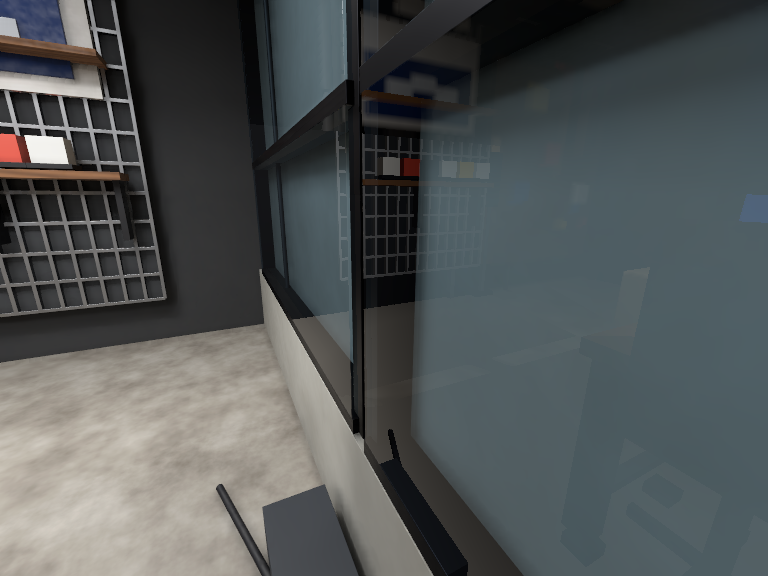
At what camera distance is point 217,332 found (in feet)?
10.125

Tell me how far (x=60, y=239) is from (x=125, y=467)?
6.068 feet

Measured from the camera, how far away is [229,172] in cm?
285.7

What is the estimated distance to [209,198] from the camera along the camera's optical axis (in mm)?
2840

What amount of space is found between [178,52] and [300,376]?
2626 mm

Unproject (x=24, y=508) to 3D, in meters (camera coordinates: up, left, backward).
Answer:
(-0.892, 1.454, -1.351)

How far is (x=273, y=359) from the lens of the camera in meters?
2.587

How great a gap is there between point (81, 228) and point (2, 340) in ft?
3.393

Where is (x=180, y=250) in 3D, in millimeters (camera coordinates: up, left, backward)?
(319, 1730, -2840)

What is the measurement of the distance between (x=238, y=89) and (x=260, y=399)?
245.2 centimetres

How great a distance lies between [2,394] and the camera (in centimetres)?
211.5

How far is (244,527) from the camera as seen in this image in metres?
1.246

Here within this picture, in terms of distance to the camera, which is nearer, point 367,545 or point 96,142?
point 367,545

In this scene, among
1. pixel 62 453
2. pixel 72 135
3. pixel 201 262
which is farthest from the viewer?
pixel 201 262

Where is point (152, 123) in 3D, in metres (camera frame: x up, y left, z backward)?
(1.258, 1.771, -2.556)

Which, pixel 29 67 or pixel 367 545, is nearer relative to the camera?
pixel 367 545

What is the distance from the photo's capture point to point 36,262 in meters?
2.387

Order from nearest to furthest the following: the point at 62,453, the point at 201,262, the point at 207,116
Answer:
the point at 62,453
the point at 207,116
the point at 201,262

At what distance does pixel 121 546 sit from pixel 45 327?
2241mm

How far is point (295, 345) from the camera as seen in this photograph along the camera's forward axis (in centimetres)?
173.9

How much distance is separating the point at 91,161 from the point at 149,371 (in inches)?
60.56

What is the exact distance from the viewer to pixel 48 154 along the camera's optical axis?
210.1cm
